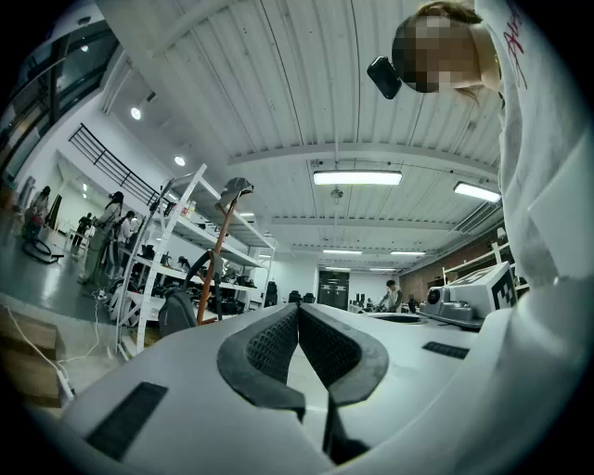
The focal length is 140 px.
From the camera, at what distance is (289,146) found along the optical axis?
1.768m

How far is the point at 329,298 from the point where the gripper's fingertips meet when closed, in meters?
6.283

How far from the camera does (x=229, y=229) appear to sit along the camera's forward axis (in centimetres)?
212.3

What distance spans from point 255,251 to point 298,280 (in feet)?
10.364

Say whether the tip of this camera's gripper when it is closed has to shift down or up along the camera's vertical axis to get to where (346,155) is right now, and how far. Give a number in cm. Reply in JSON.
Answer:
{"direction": "up", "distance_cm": 109.4}

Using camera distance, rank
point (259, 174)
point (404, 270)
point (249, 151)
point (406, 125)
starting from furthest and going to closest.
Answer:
point (404, 270) > point (259, 174) > point (249, 151) > point (406, 125)

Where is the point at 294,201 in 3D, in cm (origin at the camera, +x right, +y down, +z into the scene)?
(-2.4, -74.7, 296.5)

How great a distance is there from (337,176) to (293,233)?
2.834 metres

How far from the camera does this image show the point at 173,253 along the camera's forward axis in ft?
15.248

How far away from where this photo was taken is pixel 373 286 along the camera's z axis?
5457 millimetres

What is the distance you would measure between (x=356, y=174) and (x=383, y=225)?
6.514 ft

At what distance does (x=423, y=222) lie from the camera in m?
2.780

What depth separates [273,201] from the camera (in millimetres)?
3075

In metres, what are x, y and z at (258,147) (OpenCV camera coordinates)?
(-0.548, -1.316, 1.821)

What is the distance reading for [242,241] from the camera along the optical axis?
2614mm

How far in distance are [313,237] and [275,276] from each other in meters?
2.435

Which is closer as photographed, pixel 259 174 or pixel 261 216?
pixel 259 174

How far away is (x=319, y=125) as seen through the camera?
1.436 metres

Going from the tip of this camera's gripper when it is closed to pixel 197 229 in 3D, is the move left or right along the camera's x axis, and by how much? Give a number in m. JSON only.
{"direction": "left", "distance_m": 0.887}

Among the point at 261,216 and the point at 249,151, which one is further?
the point at 261,216

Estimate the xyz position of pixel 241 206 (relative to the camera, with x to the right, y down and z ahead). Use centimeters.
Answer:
(-128.5, -71.3, 317.4)

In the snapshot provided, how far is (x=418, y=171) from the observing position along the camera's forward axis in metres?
1.641

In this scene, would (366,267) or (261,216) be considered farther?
(366,267)

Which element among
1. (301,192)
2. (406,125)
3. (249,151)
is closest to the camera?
(406,125)

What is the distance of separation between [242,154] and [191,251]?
458.5cm

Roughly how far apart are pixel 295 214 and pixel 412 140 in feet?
9.006

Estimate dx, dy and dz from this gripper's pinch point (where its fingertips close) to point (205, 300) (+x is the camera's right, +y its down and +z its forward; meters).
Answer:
(-0.462, 0.269, 0.489)
